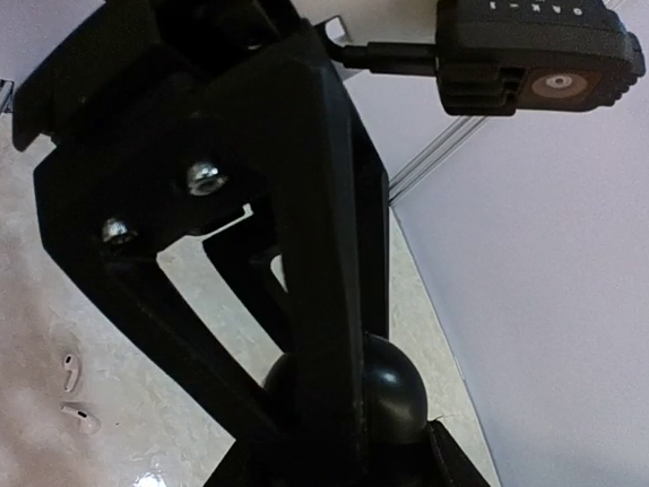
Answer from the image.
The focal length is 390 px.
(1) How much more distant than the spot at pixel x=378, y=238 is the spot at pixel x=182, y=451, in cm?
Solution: ~18.7 centimetres
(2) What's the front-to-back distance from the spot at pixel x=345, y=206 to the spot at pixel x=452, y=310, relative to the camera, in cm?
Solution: ~60.5 centimetres
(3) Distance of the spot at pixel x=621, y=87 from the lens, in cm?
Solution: ~7.5 centimetres
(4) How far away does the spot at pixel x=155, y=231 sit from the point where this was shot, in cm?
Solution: ~6.9 centimetres
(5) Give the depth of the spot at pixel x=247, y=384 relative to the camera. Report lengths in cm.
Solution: ~7.2 centimetres
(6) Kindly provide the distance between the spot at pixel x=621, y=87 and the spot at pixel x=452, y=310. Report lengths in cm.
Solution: ~63.4 centimetres
